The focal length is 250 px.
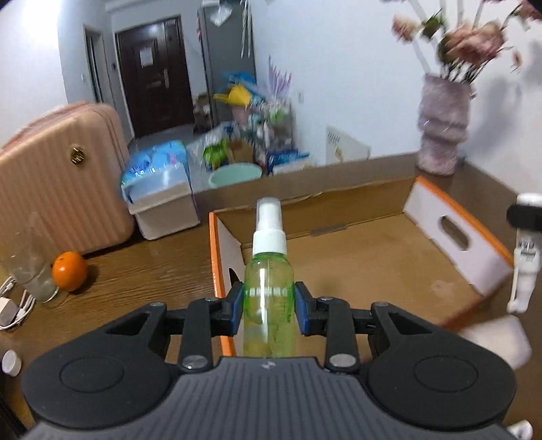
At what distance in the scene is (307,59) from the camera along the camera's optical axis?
4.475ft

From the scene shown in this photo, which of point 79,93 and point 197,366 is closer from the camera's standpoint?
point 197,366

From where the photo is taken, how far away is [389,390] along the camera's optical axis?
0.045 m

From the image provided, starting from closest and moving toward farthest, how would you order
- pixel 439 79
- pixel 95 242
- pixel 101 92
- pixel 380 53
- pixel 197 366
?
pixel 197 366, pixel 95 242, pixel 439 79, pixel 380 53, pixel 101 92

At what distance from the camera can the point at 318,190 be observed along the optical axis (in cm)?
47.2

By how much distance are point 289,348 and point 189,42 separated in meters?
4.630

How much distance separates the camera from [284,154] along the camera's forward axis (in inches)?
72.55

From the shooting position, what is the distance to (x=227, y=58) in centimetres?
227.7

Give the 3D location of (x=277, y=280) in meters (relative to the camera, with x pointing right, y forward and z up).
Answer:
(0.004, 0.133, -0.029)

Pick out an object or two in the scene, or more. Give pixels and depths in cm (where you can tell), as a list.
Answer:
- wooden table [142,271]: 32.9 cm
- open cardboard box [356,264]: 31.0 cm
- clear glass [32,271]
- green spray bottle [268,288]: 12.9 cm

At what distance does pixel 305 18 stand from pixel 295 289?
1.716 m

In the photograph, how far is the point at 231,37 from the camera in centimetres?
214.0

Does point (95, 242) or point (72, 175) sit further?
point (95, 242)

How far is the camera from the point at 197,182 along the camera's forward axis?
2269 mm

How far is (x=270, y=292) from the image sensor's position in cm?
12.8

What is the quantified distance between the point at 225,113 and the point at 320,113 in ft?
5.103

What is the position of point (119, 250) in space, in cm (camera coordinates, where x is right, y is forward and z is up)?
(-25.4, 37.0, -4.2)

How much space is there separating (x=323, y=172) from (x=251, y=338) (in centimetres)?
46.7
